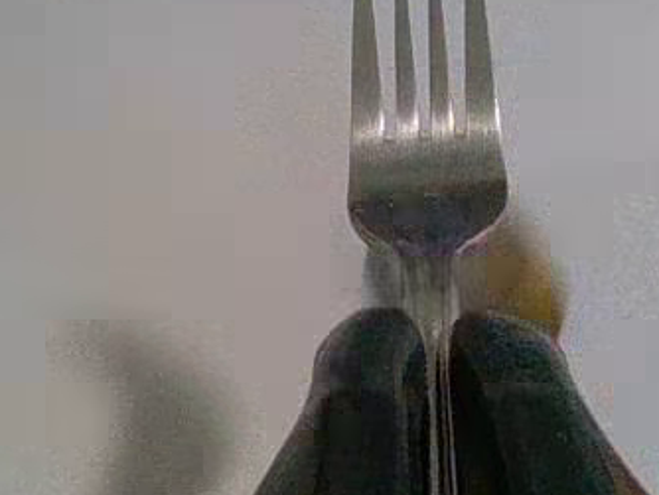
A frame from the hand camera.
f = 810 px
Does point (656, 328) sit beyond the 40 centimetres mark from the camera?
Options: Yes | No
No
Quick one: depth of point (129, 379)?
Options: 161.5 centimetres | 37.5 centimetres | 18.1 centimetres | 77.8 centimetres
18.1 centimetres
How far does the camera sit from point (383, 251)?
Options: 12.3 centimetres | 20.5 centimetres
12.3 centimetres
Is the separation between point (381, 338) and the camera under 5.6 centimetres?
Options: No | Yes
No
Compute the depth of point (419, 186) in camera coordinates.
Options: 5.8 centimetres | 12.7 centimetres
12.7 centimetres
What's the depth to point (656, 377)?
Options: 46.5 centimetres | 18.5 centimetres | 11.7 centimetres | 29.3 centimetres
18.5 centimetres
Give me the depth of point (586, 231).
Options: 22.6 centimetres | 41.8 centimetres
22.6 centimetres
